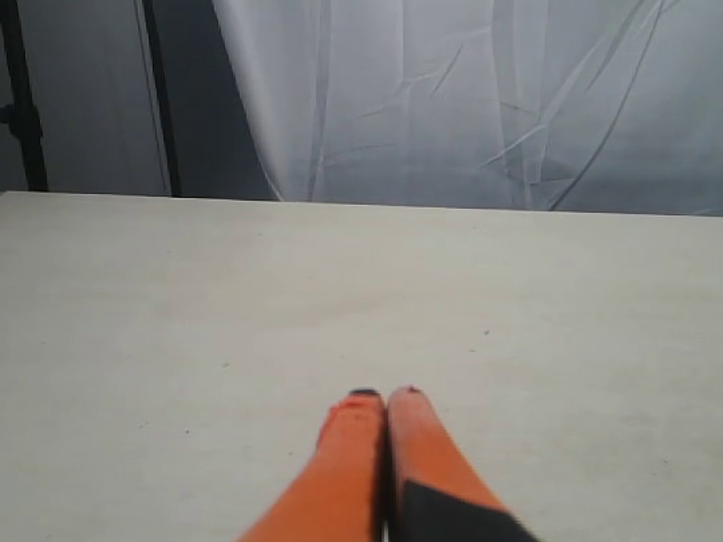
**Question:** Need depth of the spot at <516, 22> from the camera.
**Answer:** Roughly 67.8 cm.

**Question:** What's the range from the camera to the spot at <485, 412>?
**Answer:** Roughly 41.1 cm.

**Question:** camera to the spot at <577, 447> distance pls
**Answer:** Roughly 38.6 cm.

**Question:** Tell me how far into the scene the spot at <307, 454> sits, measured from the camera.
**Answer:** Roughly 38.1 cm.

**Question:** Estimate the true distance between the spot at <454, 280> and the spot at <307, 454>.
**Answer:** Roughly 22.8 cm.

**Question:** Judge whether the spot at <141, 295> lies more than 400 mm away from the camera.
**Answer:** Yes.

